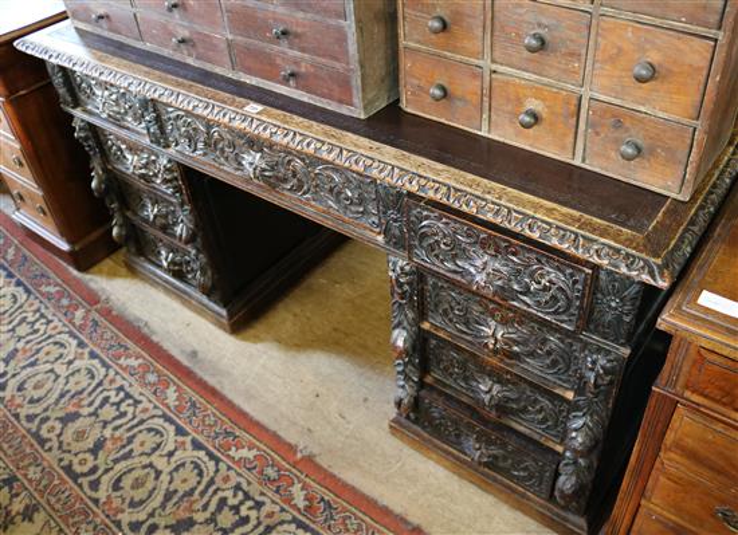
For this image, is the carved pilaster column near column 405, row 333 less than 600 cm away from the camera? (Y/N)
Y.
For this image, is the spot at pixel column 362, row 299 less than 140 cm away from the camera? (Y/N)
N.
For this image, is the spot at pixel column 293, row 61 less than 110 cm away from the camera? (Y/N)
N.
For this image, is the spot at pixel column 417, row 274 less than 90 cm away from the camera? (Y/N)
N.
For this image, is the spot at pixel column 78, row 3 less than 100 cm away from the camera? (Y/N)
N.
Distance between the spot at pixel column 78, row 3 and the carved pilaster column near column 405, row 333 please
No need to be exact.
About 121 cm.
